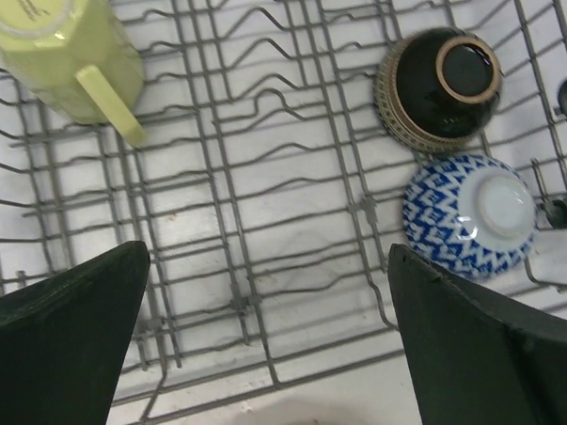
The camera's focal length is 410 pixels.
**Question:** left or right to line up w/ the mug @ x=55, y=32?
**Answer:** left

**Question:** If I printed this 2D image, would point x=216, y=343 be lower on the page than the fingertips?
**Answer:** yes

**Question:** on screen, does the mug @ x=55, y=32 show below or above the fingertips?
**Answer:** above

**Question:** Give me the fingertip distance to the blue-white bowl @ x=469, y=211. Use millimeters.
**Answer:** about 219 mm

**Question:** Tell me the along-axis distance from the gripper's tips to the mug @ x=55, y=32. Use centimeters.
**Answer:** about 13.9 cm

